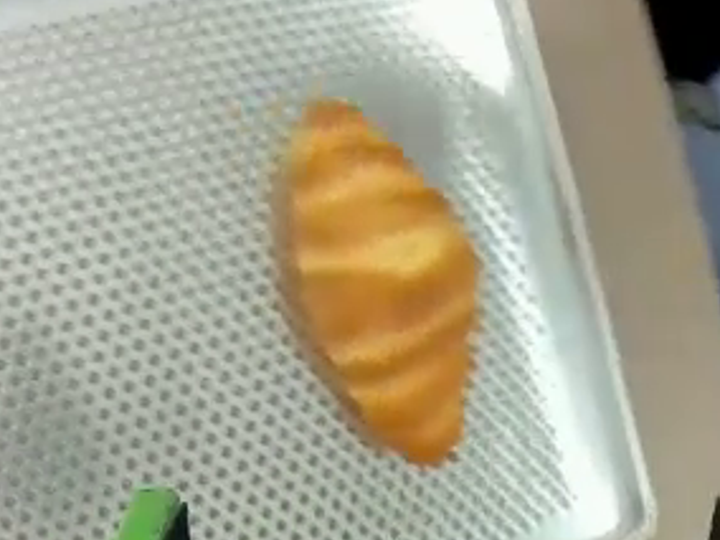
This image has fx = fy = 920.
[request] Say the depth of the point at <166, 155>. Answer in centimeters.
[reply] About 35.1 centimeters
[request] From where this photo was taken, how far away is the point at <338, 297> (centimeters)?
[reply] About 33.4 centimeters
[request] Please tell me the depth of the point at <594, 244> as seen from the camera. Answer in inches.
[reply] About 16.6 inches
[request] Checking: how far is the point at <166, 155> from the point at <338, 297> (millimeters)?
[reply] About 88 millimeters
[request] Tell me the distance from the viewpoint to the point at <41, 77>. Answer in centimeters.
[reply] About 33.5 centimeters
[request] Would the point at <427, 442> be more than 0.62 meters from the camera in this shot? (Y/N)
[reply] N
